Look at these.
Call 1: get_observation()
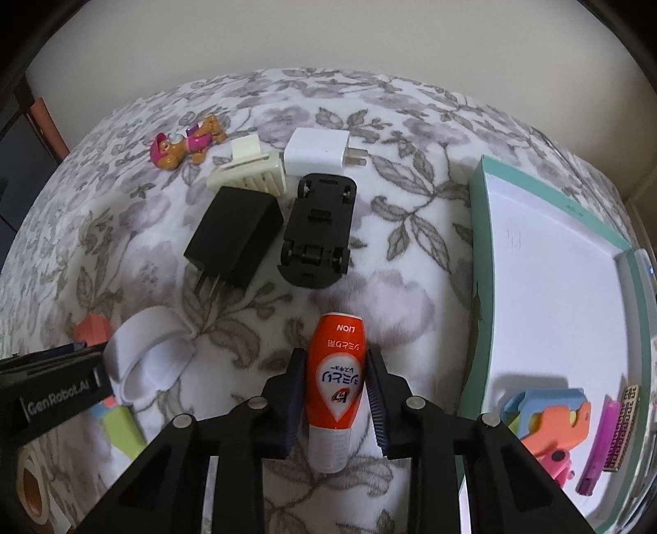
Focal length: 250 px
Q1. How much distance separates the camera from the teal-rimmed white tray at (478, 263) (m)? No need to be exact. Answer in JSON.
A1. {"estimate_m": 0.13}

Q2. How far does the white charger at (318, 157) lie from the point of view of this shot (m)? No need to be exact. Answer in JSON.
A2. {"estimate_m": 0.15}

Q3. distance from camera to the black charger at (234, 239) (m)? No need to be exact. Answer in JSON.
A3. {"estimate_m": 0.12}

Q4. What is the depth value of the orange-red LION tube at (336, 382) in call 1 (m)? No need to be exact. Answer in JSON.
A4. {"estimate_m": 0.10}

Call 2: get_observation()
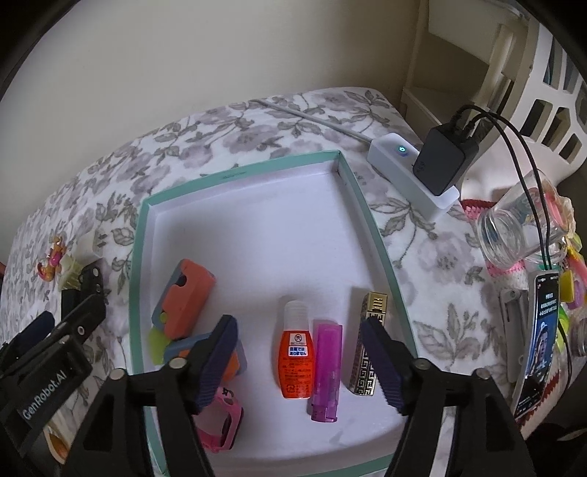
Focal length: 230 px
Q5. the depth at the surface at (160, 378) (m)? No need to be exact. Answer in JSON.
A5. {"estimate_m": 0.06}

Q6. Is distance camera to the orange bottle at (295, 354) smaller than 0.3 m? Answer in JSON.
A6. {"estimate": true}

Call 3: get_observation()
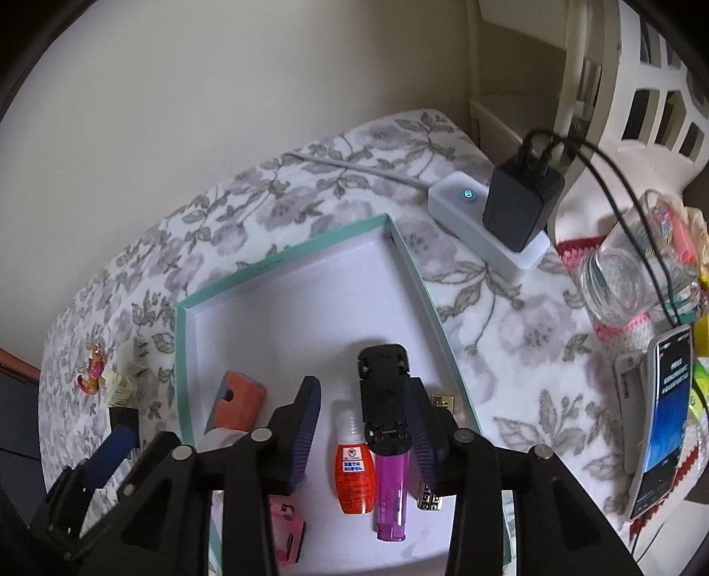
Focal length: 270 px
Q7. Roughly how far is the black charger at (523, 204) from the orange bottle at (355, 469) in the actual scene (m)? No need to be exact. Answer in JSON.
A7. {"estimate_m": 0.20}

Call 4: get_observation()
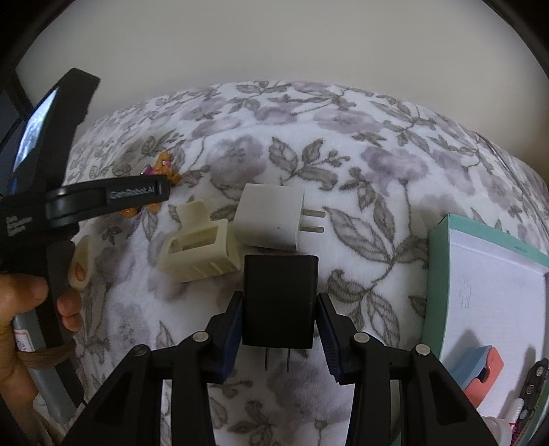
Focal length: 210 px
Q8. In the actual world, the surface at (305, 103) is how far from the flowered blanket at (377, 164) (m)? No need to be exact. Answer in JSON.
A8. {"estimate_m": 0.13}

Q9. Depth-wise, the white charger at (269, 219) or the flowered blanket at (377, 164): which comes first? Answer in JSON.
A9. {"estimate": "white charger"}

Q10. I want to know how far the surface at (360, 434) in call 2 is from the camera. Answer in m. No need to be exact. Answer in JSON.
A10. {"estimate_m": 0.14}

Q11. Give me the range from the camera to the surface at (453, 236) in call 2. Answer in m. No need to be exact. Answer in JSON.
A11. {"estimate_m": 0.21}

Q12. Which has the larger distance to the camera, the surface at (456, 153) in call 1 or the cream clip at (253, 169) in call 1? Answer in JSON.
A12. {"estimate": "surface at (456, 153) in call 1"}

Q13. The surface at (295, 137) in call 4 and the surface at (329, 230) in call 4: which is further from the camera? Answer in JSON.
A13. {"estimate": "surface at (295, 137) in call 4"}

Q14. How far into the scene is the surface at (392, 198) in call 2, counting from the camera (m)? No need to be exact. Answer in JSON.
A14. {"estimate_m": 0.23}

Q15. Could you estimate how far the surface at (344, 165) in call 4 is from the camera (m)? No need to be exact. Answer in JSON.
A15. {"estimate_m": 0.17}

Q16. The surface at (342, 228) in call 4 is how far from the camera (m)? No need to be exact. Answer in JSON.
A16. {"estimate_m": 0.15}

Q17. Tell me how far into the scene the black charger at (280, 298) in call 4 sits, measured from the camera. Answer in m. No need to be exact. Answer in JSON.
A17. {"estimate_m": 0.10}

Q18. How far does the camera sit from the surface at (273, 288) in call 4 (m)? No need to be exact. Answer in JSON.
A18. {"estimate_m": 0.10}

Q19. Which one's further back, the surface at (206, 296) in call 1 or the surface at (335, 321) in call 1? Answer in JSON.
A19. {"estimate": "surface at (206, 296) in call 1"}

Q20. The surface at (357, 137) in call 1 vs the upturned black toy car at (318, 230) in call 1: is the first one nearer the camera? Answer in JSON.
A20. {"estimate": false}

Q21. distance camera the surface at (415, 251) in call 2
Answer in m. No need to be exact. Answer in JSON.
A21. {"estimate_m": 0.20}

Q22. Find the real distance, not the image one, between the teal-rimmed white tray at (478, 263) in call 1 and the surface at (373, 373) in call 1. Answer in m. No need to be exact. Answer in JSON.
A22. {"estimate_m": 0.09}

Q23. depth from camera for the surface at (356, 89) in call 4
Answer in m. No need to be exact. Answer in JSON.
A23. {"estimate_m": 0.24}

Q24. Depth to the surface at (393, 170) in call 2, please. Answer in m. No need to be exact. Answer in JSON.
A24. {"estimate_m": 0.22}

